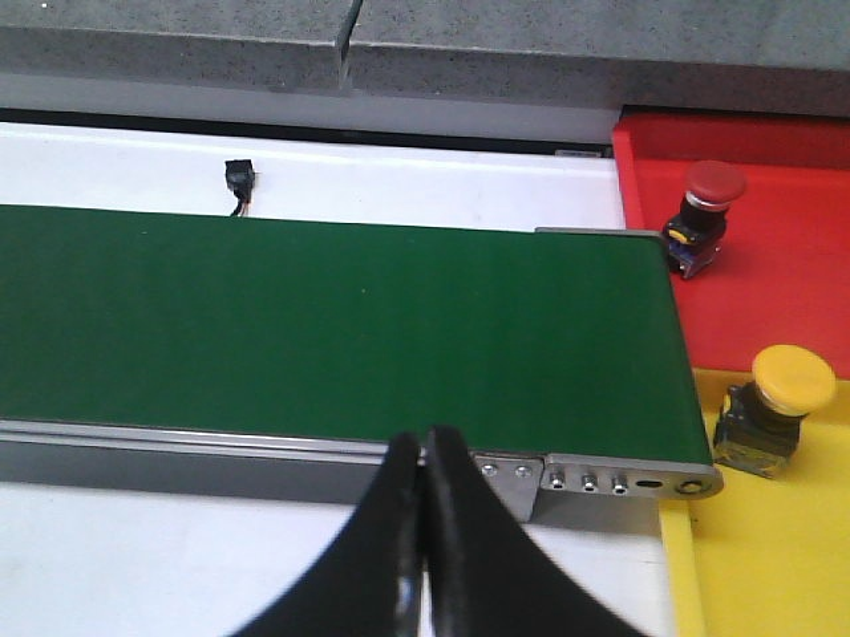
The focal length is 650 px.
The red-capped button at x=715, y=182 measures 1.4 in across.
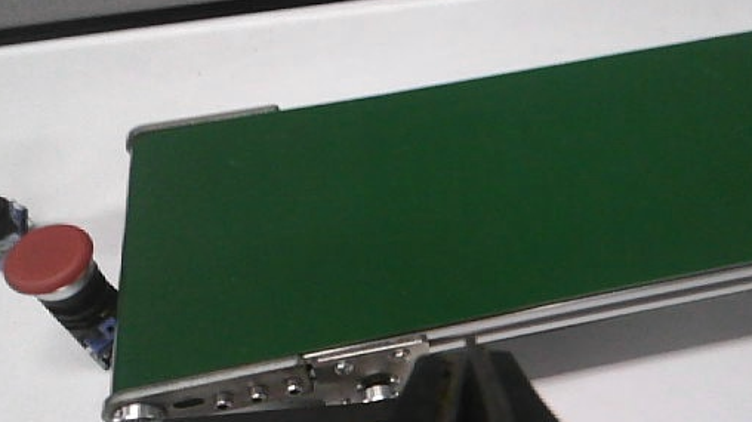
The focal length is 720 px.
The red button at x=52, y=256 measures 1.5 in across.
